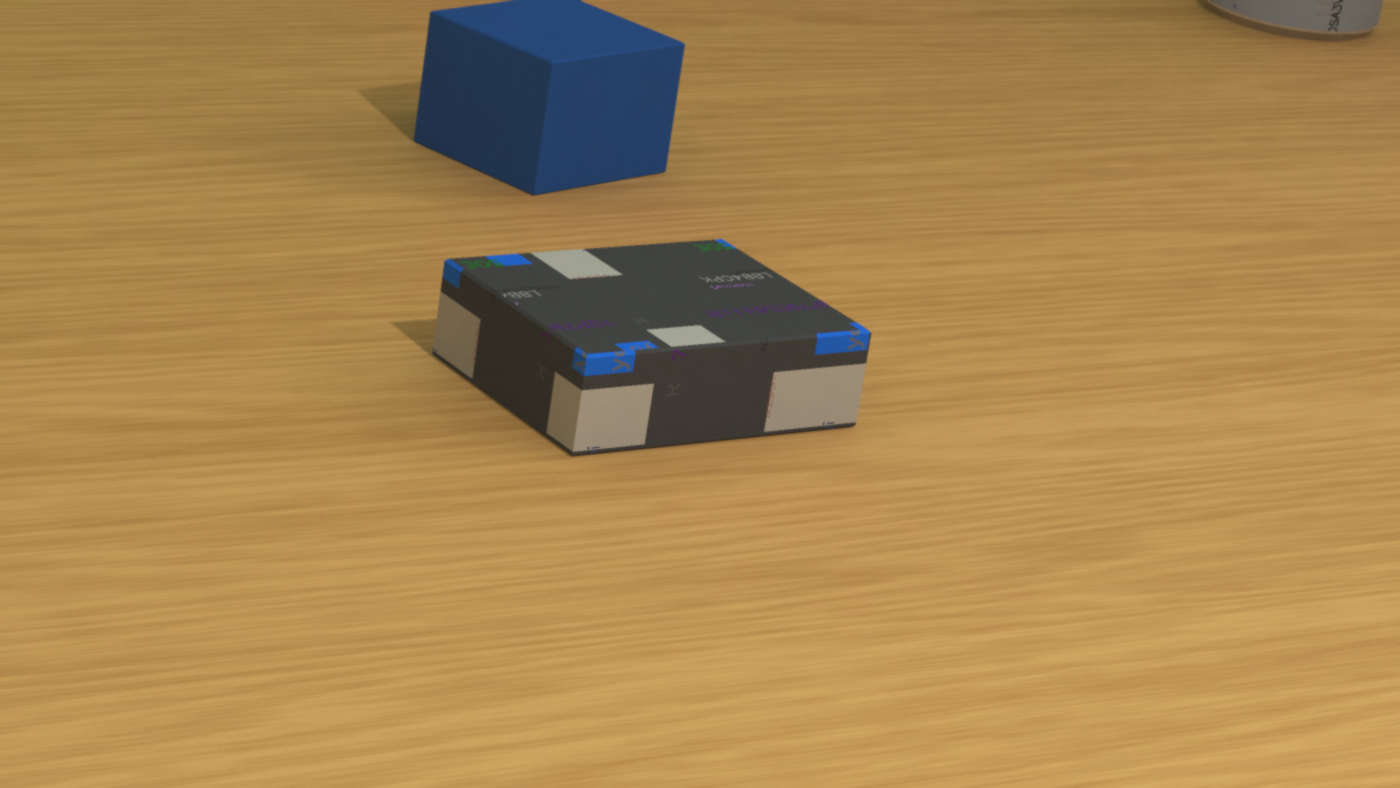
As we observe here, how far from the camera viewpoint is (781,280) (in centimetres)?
107.6

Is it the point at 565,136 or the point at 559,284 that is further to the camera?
the point at 565,136

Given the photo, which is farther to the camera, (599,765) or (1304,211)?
(1304,211)

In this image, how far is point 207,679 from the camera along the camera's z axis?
0.864 metres

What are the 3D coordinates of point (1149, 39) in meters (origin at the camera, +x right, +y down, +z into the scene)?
(0.159, -0.125, 1.465)

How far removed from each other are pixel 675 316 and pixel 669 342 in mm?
20

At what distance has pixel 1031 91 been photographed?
4.526 ft

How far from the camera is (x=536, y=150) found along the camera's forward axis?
1193mm

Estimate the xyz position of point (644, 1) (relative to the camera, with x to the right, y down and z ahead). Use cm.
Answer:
(-1.9, -13.4, 141.3)

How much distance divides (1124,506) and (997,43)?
1.383 ft

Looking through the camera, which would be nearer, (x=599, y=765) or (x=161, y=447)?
(x=599, y=765)

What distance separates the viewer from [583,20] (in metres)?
1.228

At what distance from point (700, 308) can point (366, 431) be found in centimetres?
9.5

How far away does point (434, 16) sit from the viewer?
121.3cm

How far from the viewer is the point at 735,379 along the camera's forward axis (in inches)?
40.58

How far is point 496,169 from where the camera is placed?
1205 millimetres

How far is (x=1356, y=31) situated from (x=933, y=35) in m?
0.173
